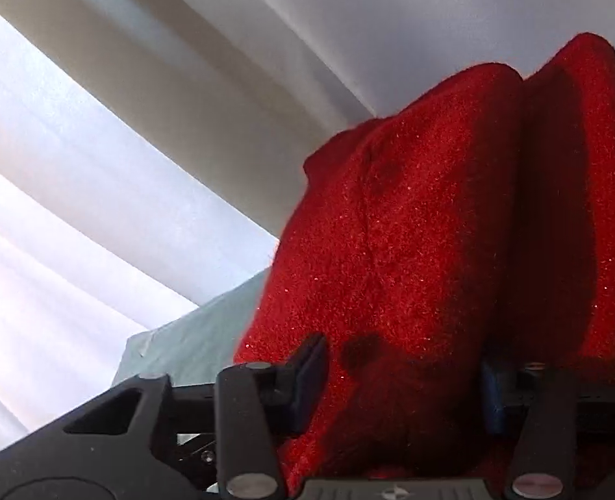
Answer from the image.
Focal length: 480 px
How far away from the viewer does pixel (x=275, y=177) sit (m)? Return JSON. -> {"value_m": 0.451}
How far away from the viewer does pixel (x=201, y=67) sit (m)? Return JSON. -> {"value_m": 0.381}
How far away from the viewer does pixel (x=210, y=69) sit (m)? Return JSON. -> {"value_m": 0.382}
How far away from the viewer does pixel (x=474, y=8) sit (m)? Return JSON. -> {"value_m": 0.286}
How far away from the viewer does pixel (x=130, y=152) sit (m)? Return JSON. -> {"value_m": 0.476}
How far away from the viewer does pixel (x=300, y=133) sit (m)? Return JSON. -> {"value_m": 0.416}
